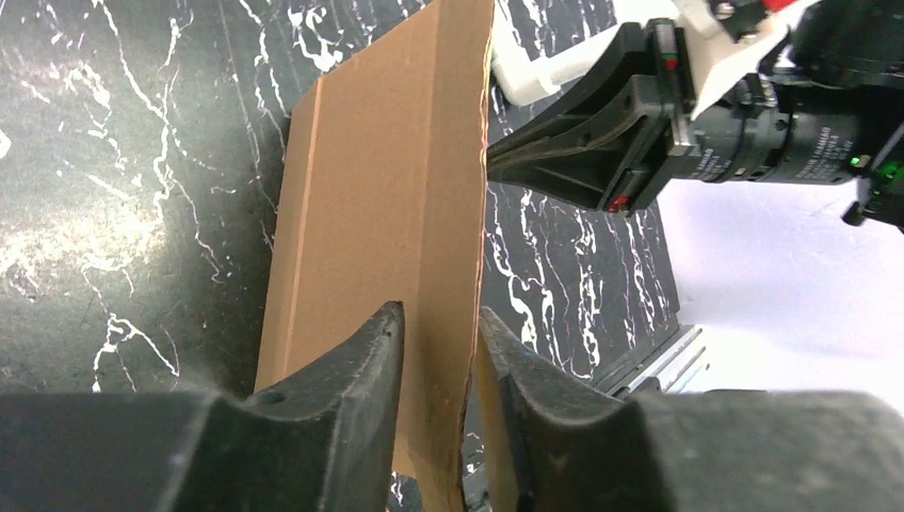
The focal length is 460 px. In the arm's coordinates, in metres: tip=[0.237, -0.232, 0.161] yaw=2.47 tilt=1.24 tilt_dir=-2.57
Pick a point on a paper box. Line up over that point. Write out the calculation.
Paper box: pixel (384, 180)
Spot straight below the gripper: (317, 328)
Offset right in the picture ~ -0.004 m
Offset up in the picture ~ 0.053 m
Picture right, in the arm's axes = (cos(yaw), sin(yaw)) = (cos(2.47), sin(2.47)) = (-0.783, 0.622)
Picture up, in the arm's axes = (-sin(yaw), cos(yaw)) = (-0.622, -0.783)
Move = offset right * picture right + offset up * picture up = -0.004 * (-0.783, 0.622) + 0.053 * (-0.622, -0.783) = (-0.030, -0.044) m
Goal = tip + move = (0.237, -0.232) + (-0.030, -0.044) = (0.207, -0.276) m
Length of the move = sqrt((-0.030)**2 + (-0.044)**2) = 0.053 m
Already lined up (within 0.02 m)? 0.053 >= 0.02, so no
